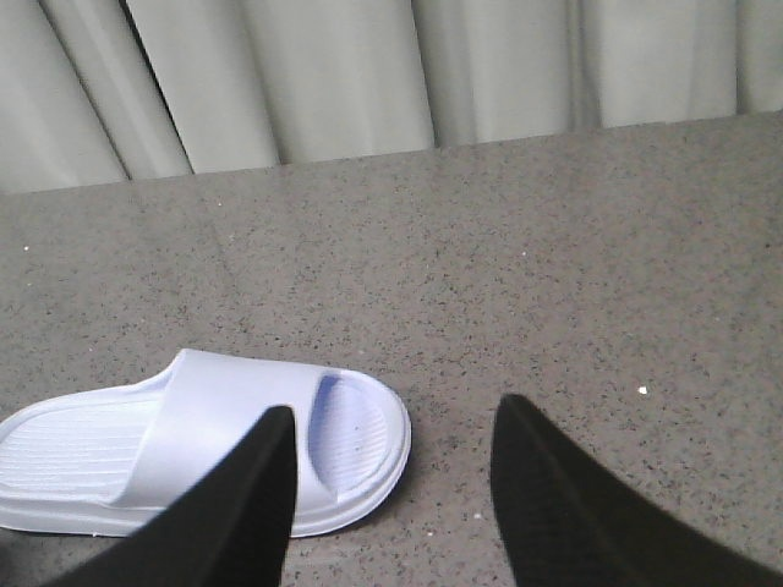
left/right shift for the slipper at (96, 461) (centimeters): left: 15.9
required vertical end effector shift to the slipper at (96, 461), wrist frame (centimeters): down: 13.3
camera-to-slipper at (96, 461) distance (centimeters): 32.4
